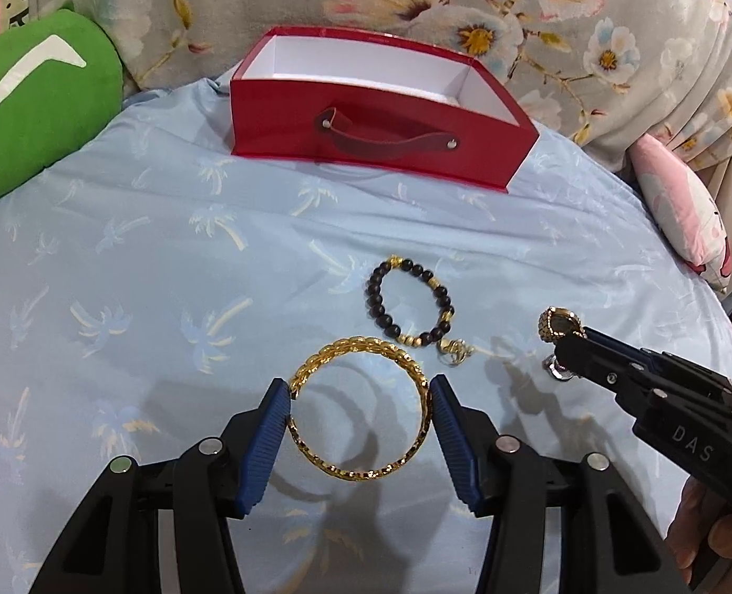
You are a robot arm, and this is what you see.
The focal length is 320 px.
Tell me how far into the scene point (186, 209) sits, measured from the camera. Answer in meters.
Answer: Looking through the camera, point (186, 209) is about 0.217 meters away.
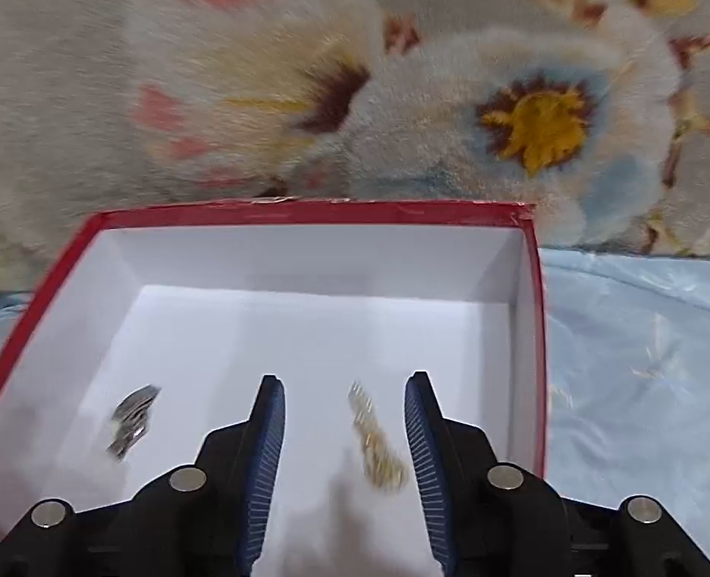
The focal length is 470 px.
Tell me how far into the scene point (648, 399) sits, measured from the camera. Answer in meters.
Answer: Looking through the camera, point (648, 399) is about 0.244 meters away.
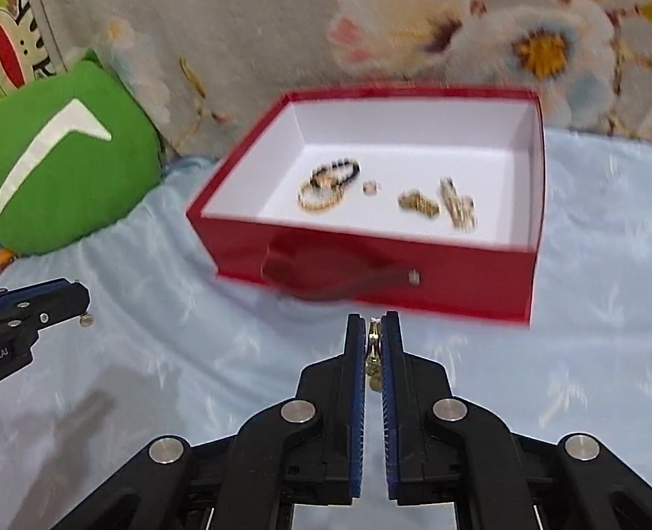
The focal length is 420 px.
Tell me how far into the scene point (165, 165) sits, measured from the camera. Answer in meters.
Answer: Looking through the camera, point (165, 165) is about 0.683 meters away.
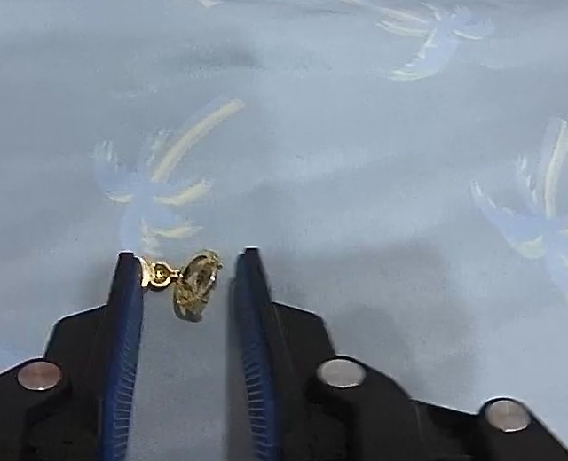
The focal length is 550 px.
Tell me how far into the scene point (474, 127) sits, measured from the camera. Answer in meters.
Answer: Looking through the camera, point (474, 127) is about 0.152 meters away.
